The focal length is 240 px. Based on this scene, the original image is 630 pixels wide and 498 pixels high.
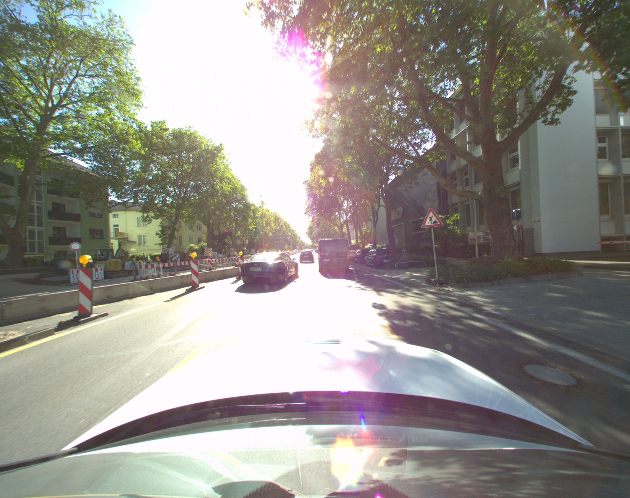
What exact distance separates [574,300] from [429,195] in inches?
984

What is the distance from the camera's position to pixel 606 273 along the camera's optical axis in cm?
845

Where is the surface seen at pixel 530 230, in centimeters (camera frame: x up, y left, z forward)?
(122, -1548, 1729)

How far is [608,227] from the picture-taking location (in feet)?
56.9

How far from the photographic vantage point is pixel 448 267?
9.79 meters

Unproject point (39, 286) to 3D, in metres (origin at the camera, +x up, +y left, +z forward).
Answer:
(-2.41, 17.51, 14.77)

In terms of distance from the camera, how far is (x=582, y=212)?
16.8m

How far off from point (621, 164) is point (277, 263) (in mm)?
25338

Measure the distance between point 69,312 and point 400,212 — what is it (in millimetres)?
37178

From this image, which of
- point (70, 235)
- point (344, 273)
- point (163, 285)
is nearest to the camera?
point (163, 285)

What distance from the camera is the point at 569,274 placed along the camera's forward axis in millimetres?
8248

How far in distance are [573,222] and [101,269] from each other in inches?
1362

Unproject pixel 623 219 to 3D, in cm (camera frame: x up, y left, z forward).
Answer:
(201, -2183, 1694)

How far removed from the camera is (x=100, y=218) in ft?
105

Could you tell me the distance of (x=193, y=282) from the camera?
31.5 ft

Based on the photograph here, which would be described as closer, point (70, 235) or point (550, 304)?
point (550, 304)

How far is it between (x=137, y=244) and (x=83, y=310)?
159 feet

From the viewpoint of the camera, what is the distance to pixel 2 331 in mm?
4787

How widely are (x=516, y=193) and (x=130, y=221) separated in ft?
190

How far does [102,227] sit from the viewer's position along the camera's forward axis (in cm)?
3208

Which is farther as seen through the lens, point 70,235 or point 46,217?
point 70,235

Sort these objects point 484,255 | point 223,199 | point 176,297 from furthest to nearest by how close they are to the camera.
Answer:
point 223,199 > point 484,255 > point 176,297

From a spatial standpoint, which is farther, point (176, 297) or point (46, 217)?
point (46, 217)
